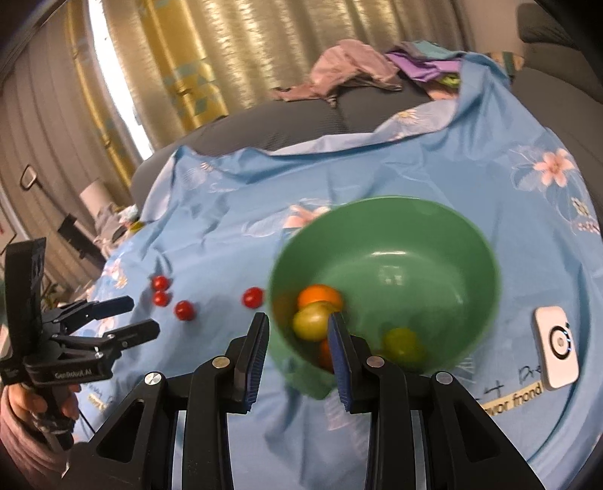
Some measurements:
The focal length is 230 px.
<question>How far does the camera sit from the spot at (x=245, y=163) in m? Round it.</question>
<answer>0.57</answer>
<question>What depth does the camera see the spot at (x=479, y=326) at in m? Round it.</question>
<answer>0.13</answer>
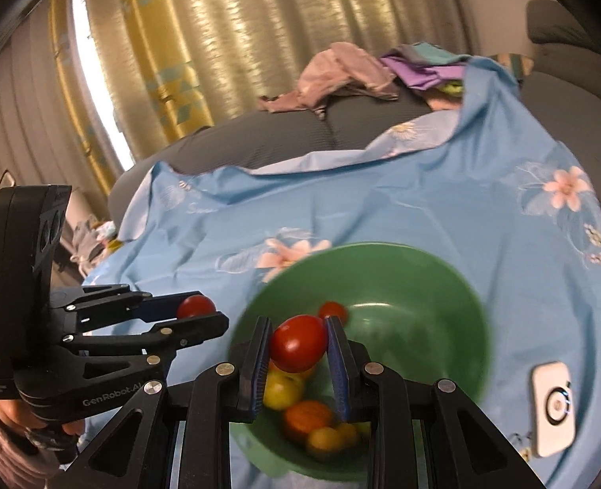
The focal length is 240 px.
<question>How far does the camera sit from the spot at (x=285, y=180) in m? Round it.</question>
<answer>0.59</answer>
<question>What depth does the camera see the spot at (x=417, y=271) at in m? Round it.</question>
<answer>0.21</answer>
